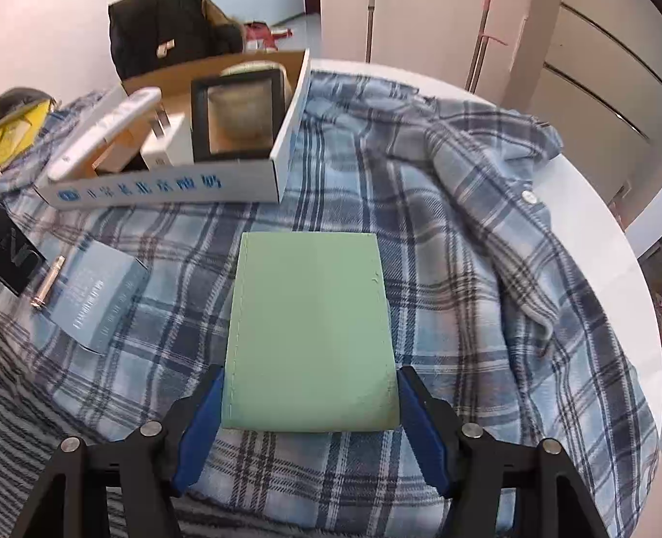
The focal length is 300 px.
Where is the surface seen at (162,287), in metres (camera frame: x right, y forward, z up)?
(-0.101, 0.159, -0.010)

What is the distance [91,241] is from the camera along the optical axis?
0.582ft

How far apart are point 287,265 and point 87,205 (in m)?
0.20

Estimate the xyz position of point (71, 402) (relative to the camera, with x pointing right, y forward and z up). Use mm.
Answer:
(-157, 115, -78)

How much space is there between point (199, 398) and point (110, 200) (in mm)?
197

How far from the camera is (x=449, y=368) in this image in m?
0.14

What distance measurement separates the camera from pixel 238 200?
191 millimetres

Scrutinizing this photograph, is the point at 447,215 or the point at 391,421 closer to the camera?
the point at 391,421

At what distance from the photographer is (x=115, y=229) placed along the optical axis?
183 millimetres

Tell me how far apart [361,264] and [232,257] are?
3.14 inches

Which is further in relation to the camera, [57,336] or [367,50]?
[367,50]

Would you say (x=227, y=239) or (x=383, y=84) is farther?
(x=383, y=84)

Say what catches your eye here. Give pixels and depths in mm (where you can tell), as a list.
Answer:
- plaid shirt (456,260): 151 mm
- metal clipper (47,284)
- blue-grey carton (101,299): 135 mm

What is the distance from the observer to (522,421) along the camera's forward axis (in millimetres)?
112

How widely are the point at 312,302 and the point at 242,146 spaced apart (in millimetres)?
159

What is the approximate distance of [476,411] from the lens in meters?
0.12

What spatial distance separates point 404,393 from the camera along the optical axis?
0.330 feet

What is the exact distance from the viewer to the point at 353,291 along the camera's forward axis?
132mm
